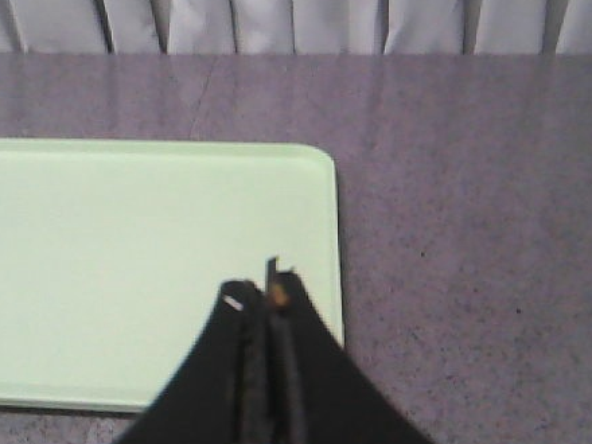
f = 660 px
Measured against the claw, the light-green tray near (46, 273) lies left.
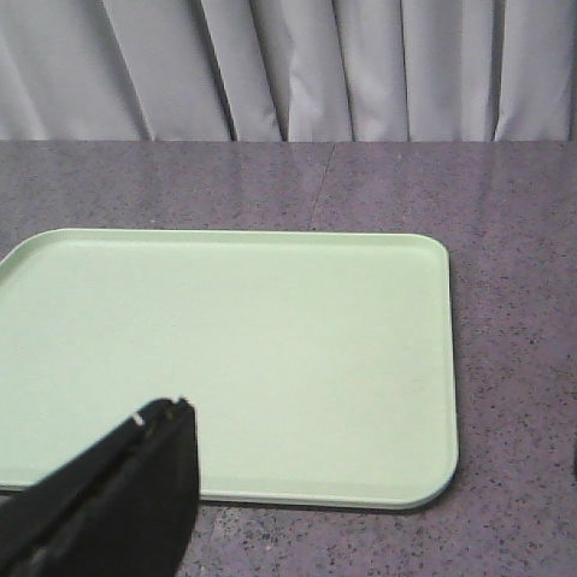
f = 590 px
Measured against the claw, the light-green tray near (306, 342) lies left.
